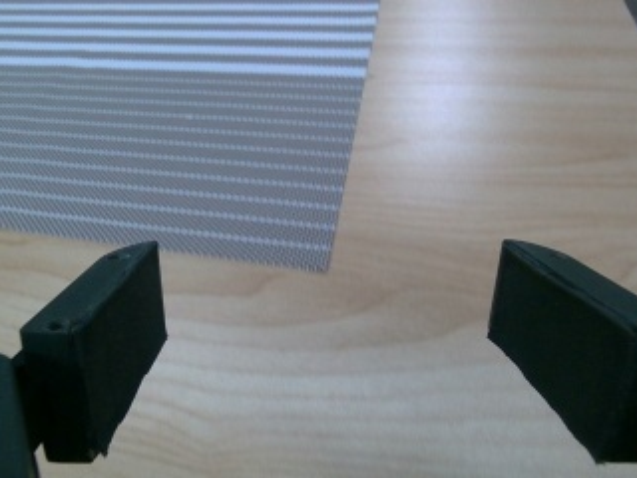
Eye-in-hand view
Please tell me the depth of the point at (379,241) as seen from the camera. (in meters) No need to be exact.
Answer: Roughly 0.21 meters from the viewpoint.
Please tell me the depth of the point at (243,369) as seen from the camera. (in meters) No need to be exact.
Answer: Roughly 0.17 meters from the viewpoint.
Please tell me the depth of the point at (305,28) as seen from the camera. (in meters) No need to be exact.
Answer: Roughly 0.33 meters from the viewpoint.
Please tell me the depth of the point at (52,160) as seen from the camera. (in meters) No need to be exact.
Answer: Roughly 0.25 meters from the viewpoint.
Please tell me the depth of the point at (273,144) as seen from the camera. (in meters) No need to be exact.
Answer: Roughly 0.25 meters from the viewpoint.
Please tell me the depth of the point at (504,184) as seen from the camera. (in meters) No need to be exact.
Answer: Roughly 0.22 meters from the viewpoint.
